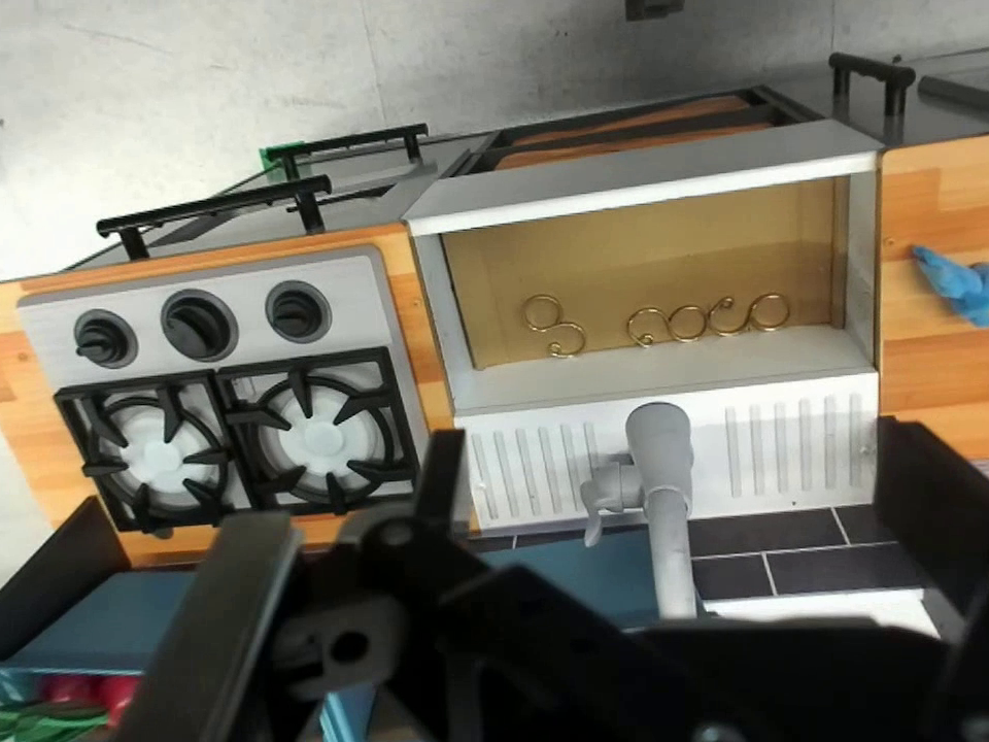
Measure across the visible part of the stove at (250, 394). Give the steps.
Real span ≈ 29.1 cm
Endpoints: (66, 422), (411, 371)
Span in the image = sqrt((411 - 66)^2 + (422 - 371)^2) = 349 px
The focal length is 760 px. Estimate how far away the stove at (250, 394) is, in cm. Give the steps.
Distance = focal length * real span / span in the image = 760 * 29.1 / 349 = 63.4 cm
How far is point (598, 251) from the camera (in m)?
0.656
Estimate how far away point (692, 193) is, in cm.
55.3
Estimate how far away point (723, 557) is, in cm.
60.4
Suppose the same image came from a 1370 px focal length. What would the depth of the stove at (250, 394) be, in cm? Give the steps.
Distance = focal length * real span / span in the image = 1370 * 29.1 / 349 = 114.2 cm
